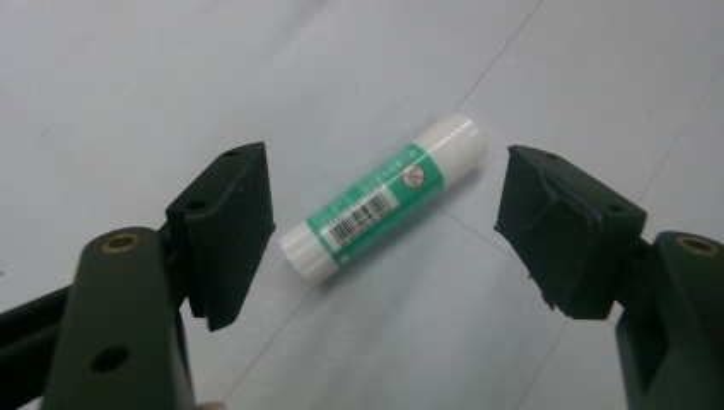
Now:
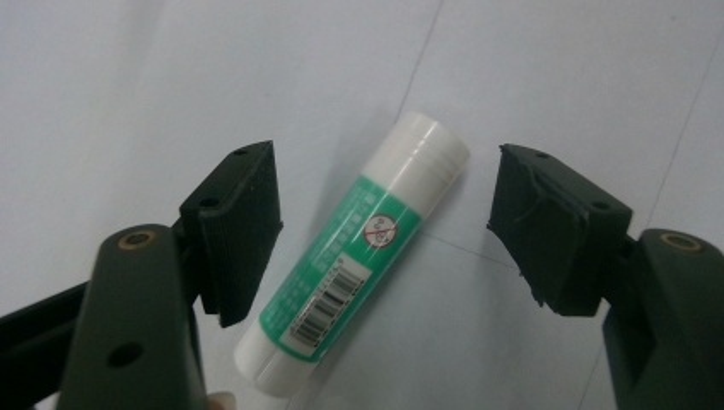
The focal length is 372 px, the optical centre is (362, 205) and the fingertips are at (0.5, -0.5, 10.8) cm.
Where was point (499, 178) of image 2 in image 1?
[507, 179]
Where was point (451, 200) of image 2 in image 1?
[465, 188]
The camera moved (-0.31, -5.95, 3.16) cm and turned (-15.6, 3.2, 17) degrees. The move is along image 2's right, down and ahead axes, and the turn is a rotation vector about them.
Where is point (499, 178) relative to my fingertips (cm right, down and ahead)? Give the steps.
In image 1: (507, 179)
Lens distortion: small
Corrected for the turn = (507, 179) rotated by (15.6, -3.2, -17) degrees = (463, 34)
Shift in y = 34 - 178 = -144 px
Pixels from centre = 34 - 205 = -171 px
Depth = (focal length * move down - pixels from centre * move ahead) / shift = (372 * (-5.95) - (-171) * 3.16) / (-144) = (-2213.4 - (-540.36)) / (-144) = -1673.04 / (-144) = 11.6 cm
Right of the camera = (x - centre x) * depth / focal length = (499 - 362) * 11.6 / 372 = 4.3 cm
Down from the camera = (y - centre y) * depth / focal length = (178 - 205) * 11.6 / 372 = -0.8 cm
Offset = (right, down, depth) - fingertips = (4.3, -0.8, 11.6) - (0.5, -0.5, 10.8) = (3.8, -0.3, 0.8) cm
Would closing now pinch that exact spot? maybe
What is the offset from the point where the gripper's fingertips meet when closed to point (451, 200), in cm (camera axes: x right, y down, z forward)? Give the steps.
In image 1: (465, 188)
Lens distortion: small
Corrected for the turn = (465, 188) rotated by (15.6, -3.2, -17) degrees = (423, 56)
Shift in y = 56 - 200 = -144 px
Pixels from centre = 56 - 205 = -149 px
Depth = (focal length * move down - pixels from centre * move ahead) / shift = (372 * (-5.95) - (-149) * 3.16) / (-144) = (-2213.4 - (-470.84)) / (-144) = -1742.56 / (-144) = 12.1 cm
Right of the camera = (x - centre x) * depth / focal length = (451 - 362) * 12.1 / 372 = 2.9 cm
Down from the camera = (y - centre y) * depth / focal length = (200 - 205) * 12.1 / 372 = -0.2 cm
Offset = (right, down, depth) - fingertips = (2.9, -0.2, 12.1) - (0.5, -0.5, 10.8) = (2.4, 0.3, 1.3) cm
Would closing now pinch that exact spot? maybe
